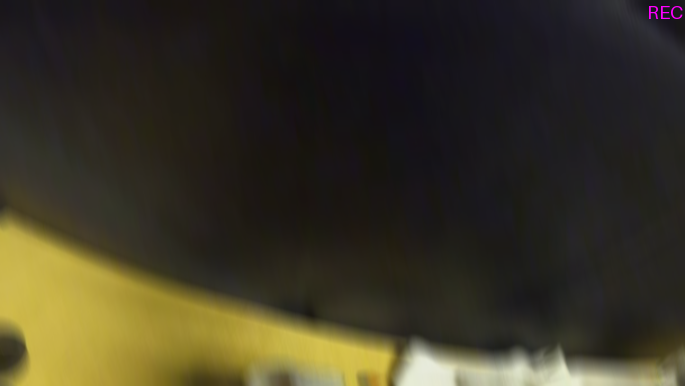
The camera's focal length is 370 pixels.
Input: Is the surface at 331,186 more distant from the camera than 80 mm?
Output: Yes.
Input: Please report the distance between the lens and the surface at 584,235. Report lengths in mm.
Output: 129 mm.
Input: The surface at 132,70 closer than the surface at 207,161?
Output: Yes.
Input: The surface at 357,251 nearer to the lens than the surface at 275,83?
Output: No.
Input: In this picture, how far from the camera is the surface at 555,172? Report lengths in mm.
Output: 113 mm.
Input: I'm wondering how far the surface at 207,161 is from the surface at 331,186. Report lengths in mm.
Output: 50 mm.
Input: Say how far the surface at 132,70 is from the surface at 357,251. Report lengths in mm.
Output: 126 mm.
